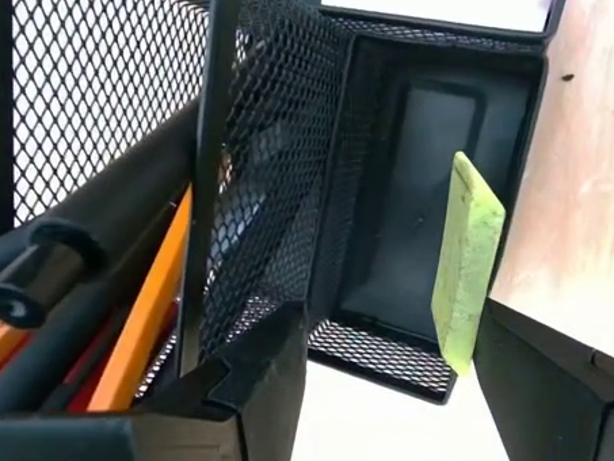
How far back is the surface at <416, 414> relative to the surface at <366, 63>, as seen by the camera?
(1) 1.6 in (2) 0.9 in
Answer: 2
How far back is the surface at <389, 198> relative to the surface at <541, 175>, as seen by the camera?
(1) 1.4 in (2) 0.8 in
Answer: 2
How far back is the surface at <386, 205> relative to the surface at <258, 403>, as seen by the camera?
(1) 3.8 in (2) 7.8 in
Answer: 1
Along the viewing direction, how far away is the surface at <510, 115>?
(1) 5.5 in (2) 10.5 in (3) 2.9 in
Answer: 1
